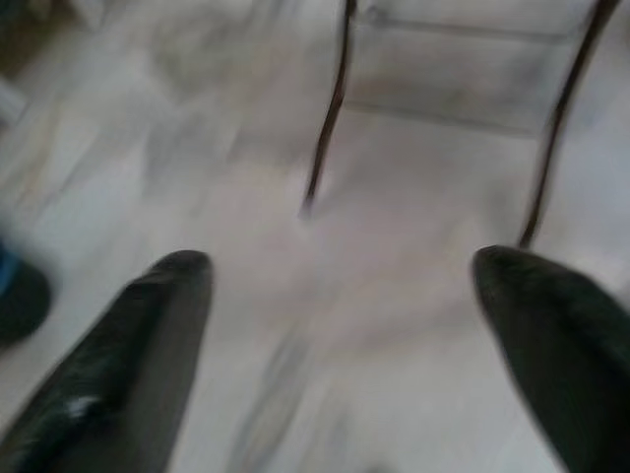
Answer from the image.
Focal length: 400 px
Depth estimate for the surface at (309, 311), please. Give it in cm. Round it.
76
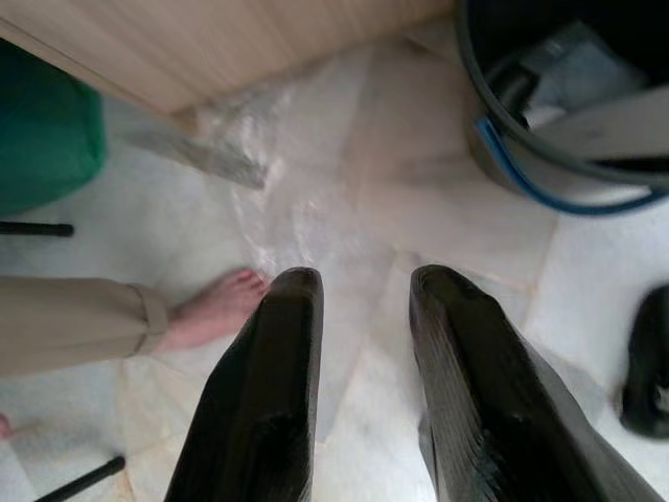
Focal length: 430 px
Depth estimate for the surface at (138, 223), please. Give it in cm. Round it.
76
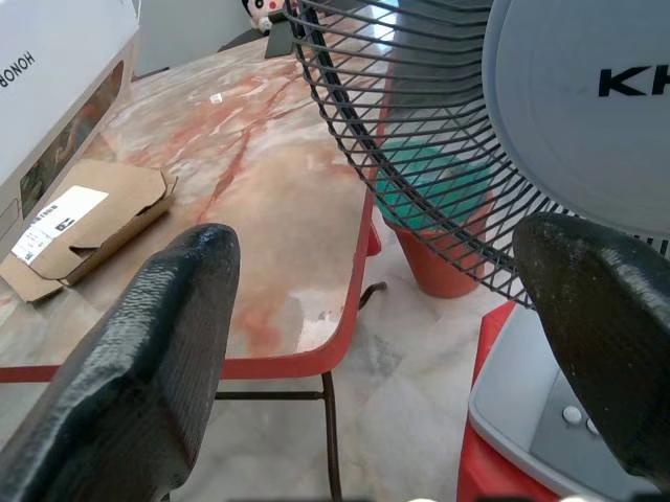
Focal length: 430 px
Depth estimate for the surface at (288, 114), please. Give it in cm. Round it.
45
